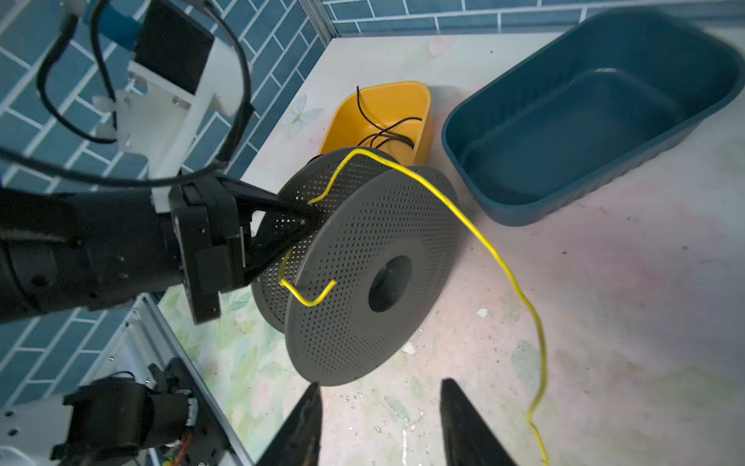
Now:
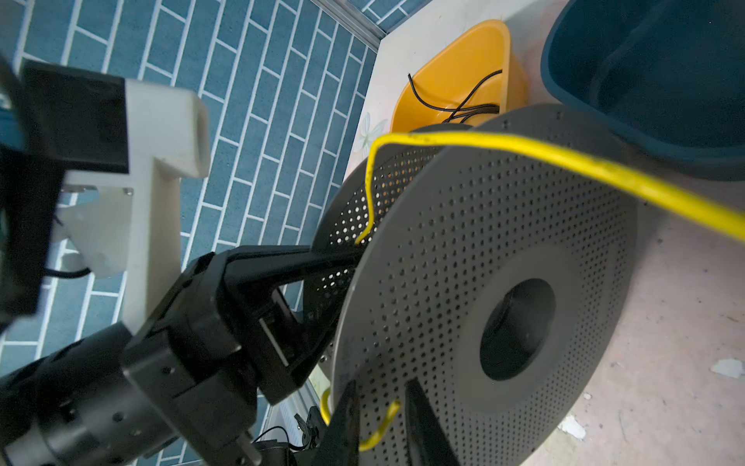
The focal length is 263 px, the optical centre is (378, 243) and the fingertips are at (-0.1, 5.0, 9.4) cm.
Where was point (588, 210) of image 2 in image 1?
[441, 228]
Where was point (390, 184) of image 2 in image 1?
[351, 176]
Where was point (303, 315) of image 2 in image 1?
[255, 239]
